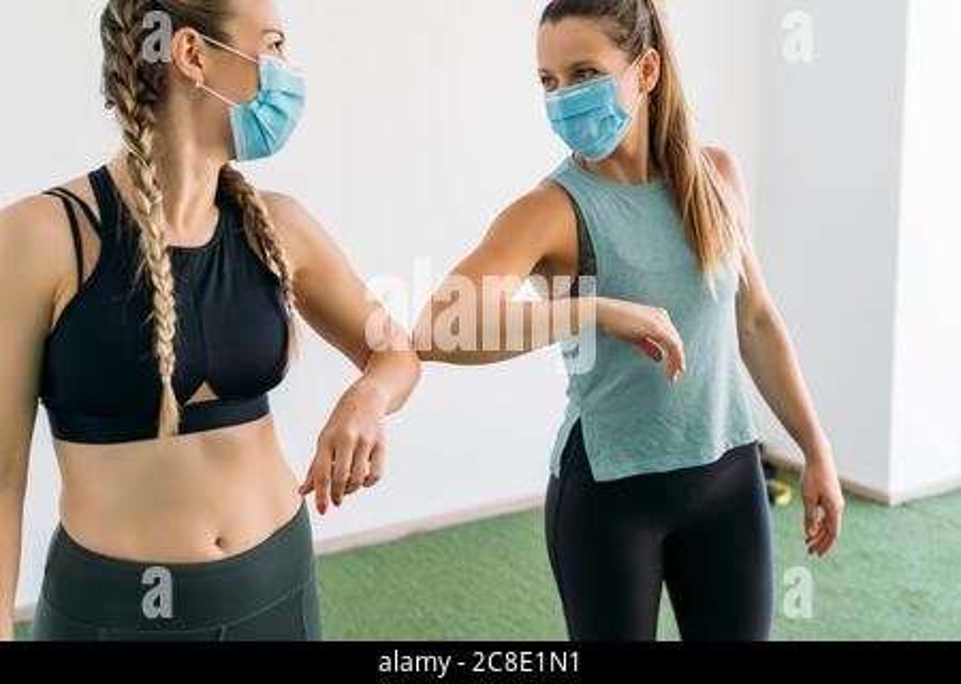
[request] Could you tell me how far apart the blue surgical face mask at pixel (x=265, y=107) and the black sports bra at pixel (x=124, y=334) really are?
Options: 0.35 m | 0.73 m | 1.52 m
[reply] 0.35 m
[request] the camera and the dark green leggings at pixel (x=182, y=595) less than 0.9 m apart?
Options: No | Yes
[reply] No
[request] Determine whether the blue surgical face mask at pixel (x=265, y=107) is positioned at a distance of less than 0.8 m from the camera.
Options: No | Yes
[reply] No
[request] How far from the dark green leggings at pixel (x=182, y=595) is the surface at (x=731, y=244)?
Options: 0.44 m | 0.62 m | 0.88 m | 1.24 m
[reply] 0.88 m
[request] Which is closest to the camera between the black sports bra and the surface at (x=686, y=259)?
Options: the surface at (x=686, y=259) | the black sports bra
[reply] the black sports bra
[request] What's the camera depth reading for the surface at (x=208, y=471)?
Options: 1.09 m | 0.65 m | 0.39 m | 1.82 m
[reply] 1.82 m
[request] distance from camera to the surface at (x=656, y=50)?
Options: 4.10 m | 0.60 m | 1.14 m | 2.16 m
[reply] 2.16 m
